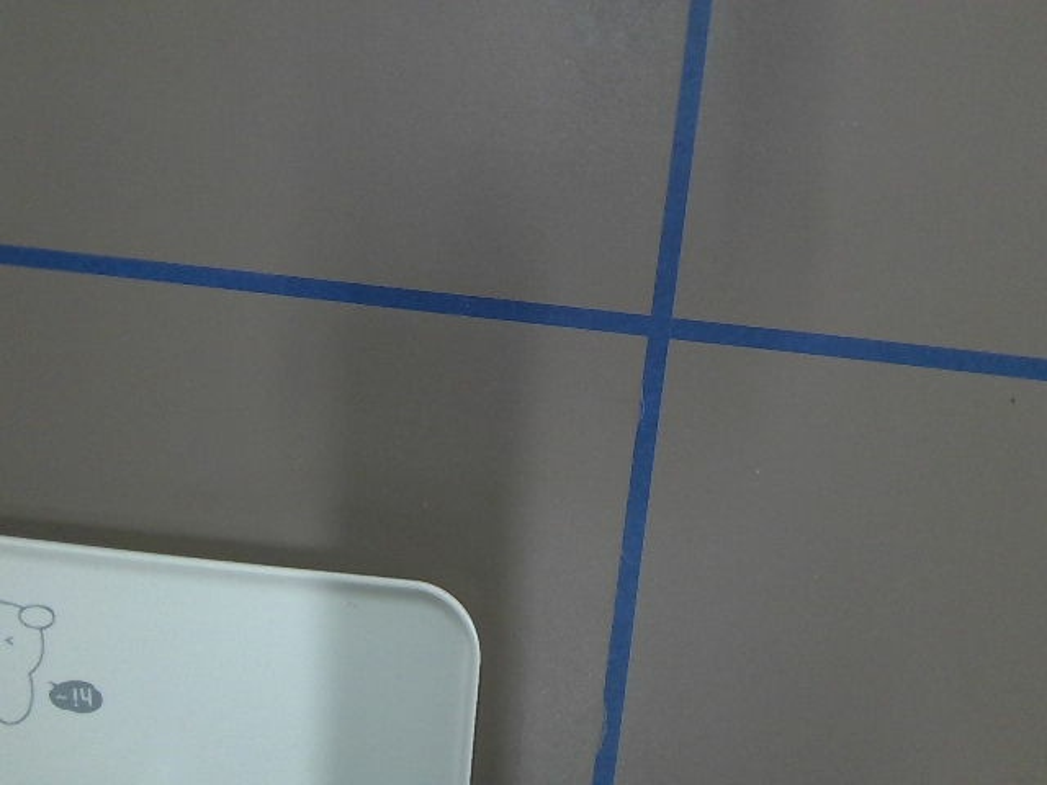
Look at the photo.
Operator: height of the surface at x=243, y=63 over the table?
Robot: 0.0 cm
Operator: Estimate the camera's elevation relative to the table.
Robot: 36.3 cm
